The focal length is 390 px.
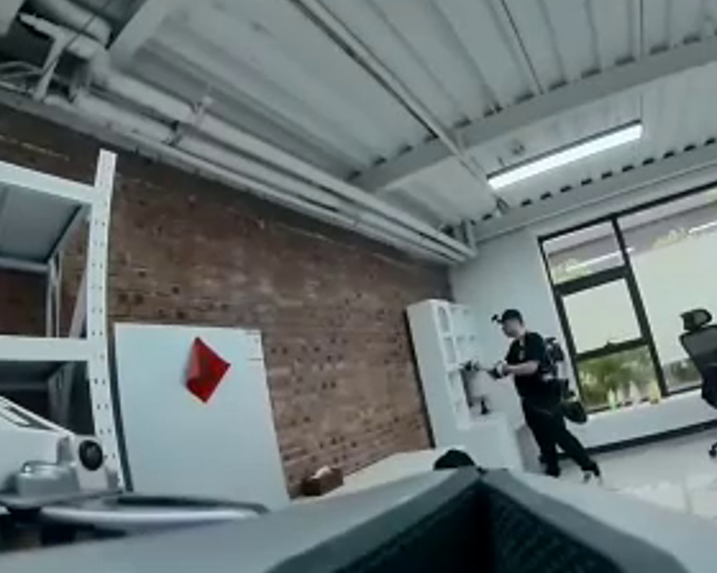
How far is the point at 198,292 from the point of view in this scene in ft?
6.41

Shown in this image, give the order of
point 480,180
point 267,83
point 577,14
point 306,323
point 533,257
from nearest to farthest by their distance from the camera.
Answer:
point 577,14, point 267,83, point 306,323, point 480,180, point 533,257

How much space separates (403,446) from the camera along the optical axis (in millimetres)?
2739

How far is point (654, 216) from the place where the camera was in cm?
318.2

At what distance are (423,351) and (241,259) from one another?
1614mm

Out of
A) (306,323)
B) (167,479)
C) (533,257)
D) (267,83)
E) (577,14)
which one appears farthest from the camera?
(533,257)

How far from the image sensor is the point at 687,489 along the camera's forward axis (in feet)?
5.48

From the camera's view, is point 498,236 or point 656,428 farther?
point 498,236

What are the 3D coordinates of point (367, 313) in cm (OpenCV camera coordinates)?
(6.2, 19.9, 293.2)

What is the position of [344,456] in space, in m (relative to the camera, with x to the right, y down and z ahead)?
(-0.122, 1.027, 2.314)

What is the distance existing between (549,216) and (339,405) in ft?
9.25

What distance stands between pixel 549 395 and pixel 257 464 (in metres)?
2.13

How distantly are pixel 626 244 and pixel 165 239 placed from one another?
395.0 centimetres

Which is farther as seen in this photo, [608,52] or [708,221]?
[708,221]

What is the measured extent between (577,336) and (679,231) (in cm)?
159.3

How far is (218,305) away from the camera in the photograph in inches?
79.75

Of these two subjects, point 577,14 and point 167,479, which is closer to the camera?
point 167,479

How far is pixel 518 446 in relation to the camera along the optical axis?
288.5 centimetres

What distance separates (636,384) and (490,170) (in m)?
2.60

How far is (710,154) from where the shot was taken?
260.2 cm

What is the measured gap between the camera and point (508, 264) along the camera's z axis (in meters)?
3.92

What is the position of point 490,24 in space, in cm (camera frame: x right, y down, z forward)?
(57.5, -133.7, 165.3)

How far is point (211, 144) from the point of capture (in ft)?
6.17
